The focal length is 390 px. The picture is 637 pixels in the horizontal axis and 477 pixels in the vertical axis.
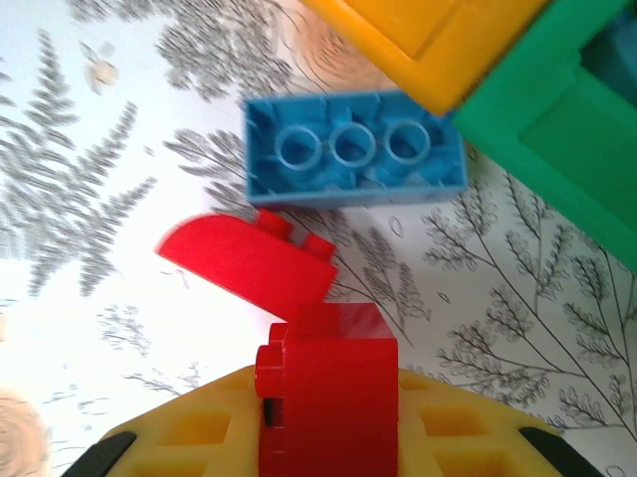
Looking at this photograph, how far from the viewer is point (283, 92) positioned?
0.138 metres

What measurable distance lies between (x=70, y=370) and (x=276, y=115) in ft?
0.378

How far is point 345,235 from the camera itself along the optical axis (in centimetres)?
13.6

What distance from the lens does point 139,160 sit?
0.139 m

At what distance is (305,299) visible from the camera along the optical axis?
104mm

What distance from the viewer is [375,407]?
6.6 cm

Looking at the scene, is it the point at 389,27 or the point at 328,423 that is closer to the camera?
the point at 328,423

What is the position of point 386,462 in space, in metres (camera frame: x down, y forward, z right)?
(0.037, 0.064, 0.011)

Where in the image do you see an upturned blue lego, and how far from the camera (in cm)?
(353, 148), 11.9 cm

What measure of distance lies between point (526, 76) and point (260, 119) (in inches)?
2.82

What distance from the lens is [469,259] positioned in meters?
0.134

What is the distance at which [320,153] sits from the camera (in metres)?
0.114

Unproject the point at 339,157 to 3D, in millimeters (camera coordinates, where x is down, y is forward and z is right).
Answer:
(-24, 115, 5)

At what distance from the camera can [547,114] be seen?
93 mm

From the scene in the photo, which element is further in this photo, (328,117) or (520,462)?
(328,117)

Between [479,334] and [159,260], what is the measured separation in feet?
0.377

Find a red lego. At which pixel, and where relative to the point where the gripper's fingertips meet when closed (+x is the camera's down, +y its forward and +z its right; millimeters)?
(327, 387), offset (-10, -27, 0)

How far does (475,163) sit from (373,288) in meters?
0.056

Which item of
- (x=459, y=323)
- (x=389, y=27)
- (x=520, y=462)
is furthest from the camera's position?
(x=459, y=323)
